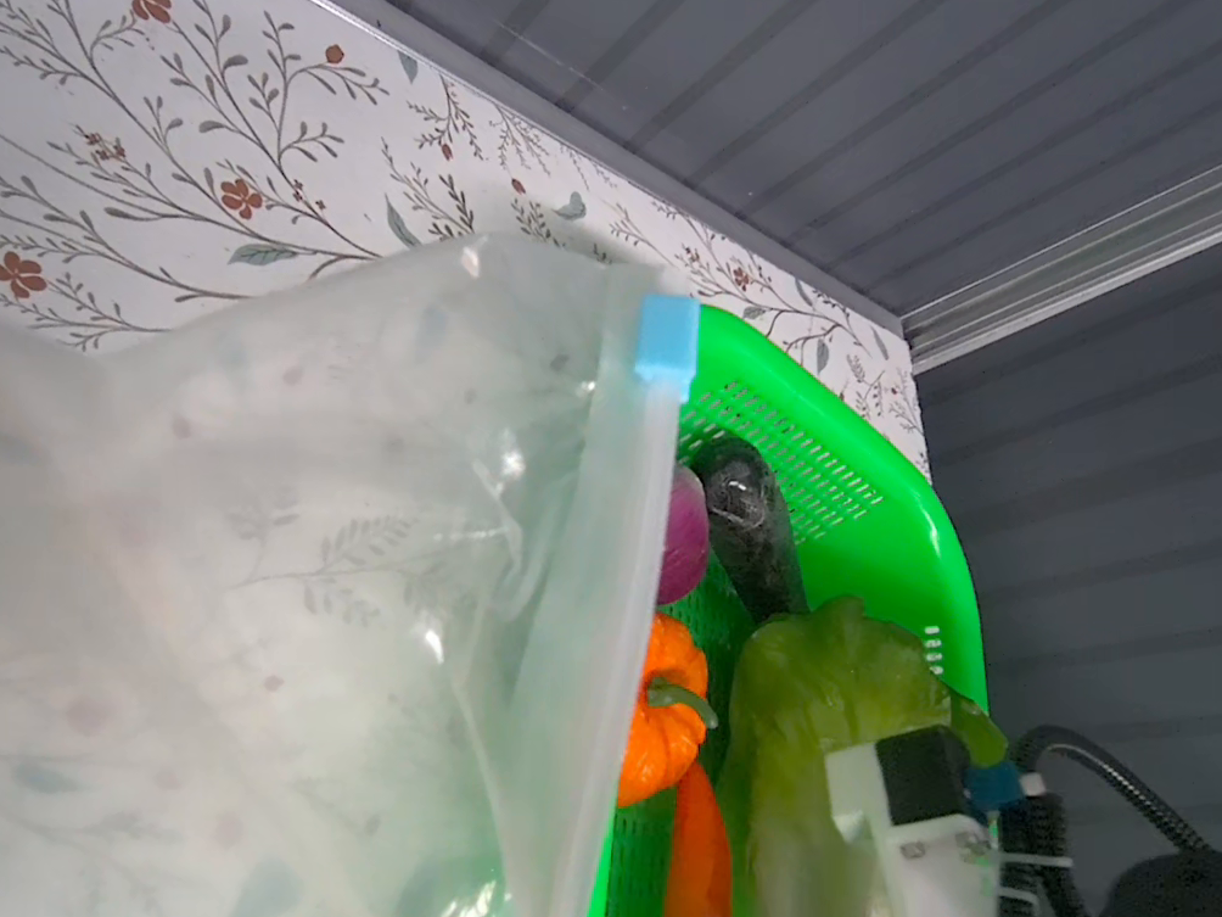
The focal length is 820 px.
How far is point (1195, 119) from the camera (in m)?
0.528
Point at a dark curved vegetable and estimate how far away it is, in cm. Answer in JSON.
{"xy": [749, 516], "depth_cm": 39.0}
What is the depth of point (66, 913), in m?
0.238
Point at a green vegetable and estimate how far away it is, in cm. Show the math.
Location: (837, 683)
Opposite edges: (736, 889), (919, 640)
Size in the image = sqrt((919 - 736)^2 + (889 - 640)^2) = 309 px
Actual size: about 13.9 cm
Distance = focal length * actual size / size in the image = 820 * 13.9 / 309 = 36.9 cm
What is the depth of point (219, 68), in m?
0.328
